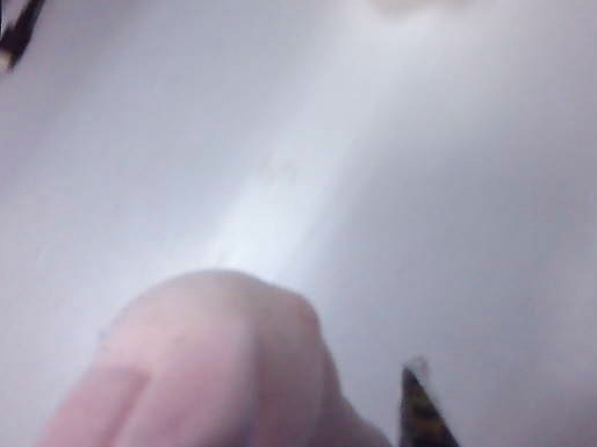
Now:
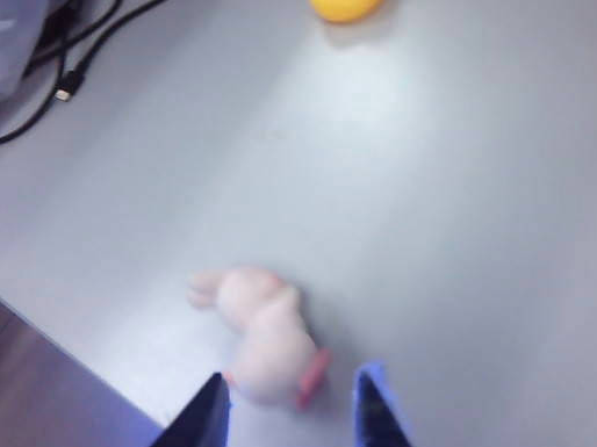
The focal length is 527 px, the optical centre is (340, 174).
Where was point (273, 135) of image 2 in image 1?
[279, 173]
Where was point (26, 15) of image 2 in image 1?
out of view
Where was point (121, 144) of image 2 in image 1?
[70, 154]
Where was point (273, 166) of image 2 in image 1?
[277, 232]
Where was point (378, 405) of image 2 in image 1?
on the gripper
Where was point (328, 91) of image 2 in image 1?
[367, 100]
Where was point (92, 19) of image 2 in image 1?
out of view
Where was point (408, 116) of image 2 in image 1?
[506, 172]
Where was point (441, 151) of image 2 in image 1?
[569, 257]
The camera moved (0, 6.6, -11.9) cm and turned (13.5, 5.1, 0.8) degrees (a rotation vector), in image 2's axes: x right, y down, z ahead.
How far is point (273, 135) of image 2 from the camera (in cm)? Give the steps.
Match in image 1: (279, 173)
Lens distortion: small
Without the rotation = (279, 173) rotated by (-13.5, -5.1, -0.8) degrees = (229, 302)
Parallax in y = 302 - 135 = 167 px
Pixels from centre = 302 - 174 = 128 px
Depth = (focal length * move down - pixels from centre * move ahead) / parallax = (527 * 6.6 - 128 * (-11.9)) / 167 = (3478.2 - (-1523.2)) / 167 = 5001.4 / 167 = 29.9 cm
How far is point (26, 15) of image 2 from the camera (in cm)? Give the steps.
Match in image 1: out of view, so can't triangulate
Depth by eye ≈ 38.2 cm
